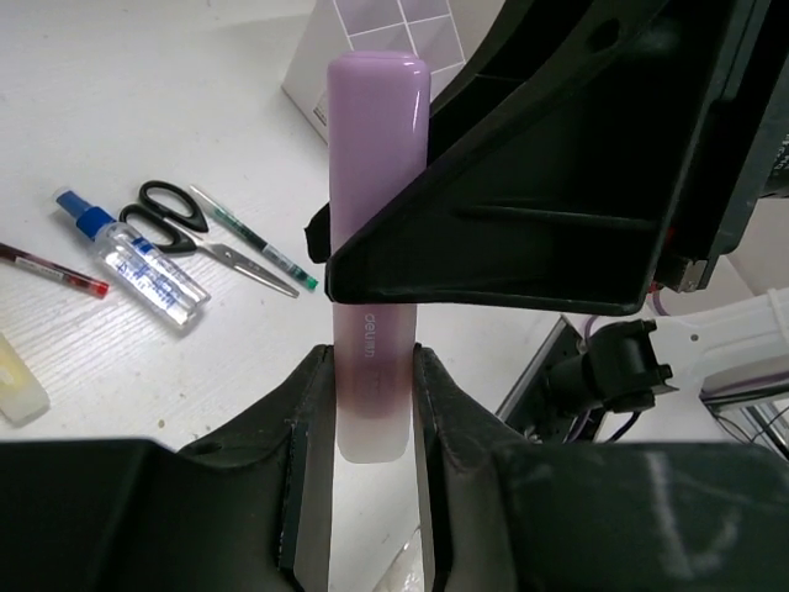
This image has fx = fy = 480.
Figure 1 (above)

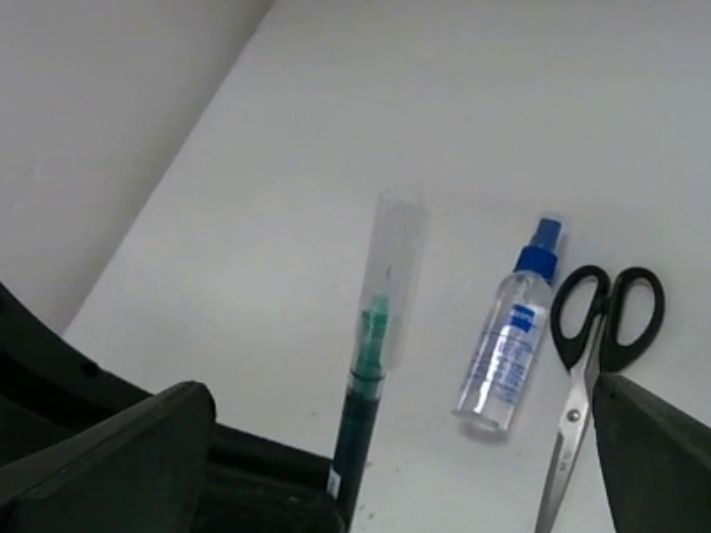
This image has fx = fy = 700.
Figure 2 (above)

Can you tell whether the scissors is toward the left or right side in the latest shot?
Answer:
right
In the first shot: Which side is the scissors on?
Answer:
left
